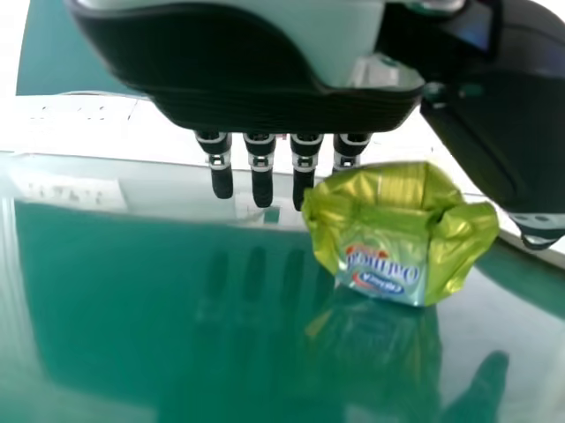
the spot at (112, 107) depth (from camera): 41 cm
